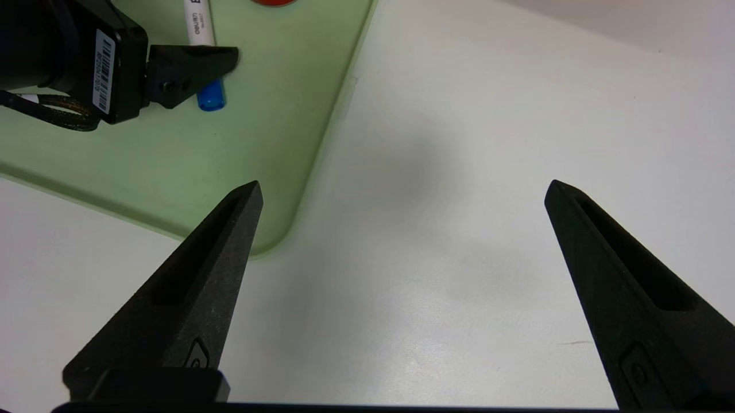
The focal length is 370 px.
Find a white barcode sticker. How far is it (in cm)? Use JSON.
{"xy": [105, 43], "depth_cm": 17.4}
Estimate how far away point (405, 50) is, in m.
0.255
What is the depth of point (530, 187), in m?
0.249
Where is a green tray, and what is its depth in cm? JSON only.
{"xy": [149, 170], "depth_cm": 24.6}
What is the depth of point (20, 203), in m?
0.246
